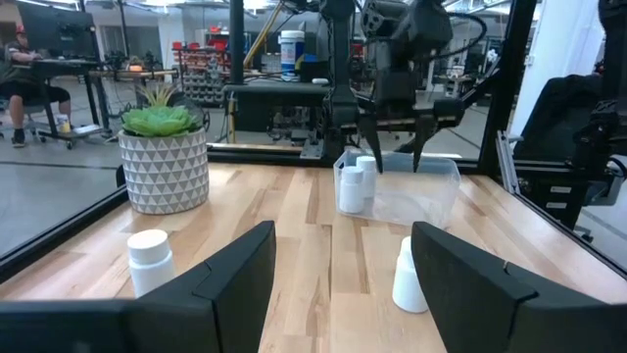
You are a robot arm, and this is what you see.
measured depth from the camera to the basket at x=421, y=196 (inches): 20.0
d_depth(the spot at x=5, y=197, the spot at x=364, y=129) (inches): 76.7
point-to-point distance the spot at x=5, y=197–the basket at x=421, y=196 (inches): 126.6
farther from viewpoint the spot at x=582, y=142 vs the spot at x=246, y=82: spot at x=246, y=82
